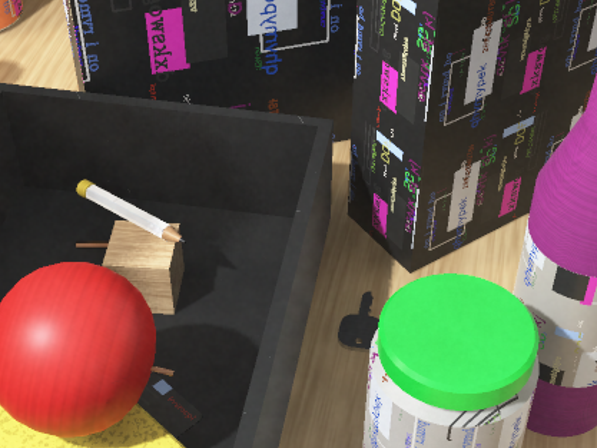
the box @ x=478, y=46 distance to camera: 529 millimetres.
the key @ x=358, y=327 z-depth: 581 millimetres.
nearer to lens (the spot at pixel x=540, y=395 / the spot at pixel x=596, y=65): The spot at pixel x=540, y=395.
distance camera to the spot at pixel x=271, y=387: 473 millimetres.
lens-to-spot at pixel x=360, y=275 distance: 615 millimetres.
the spot at pixel x=481, y=259 depth: 624 millimetres.
measured distance the box @ x=478, y=46 to the key @ x=358, y=327: 165 millimetres.
distance between the spot at pixel x=271, y=387 and the spot at pixel x=30, y=228: 234 millimetres.
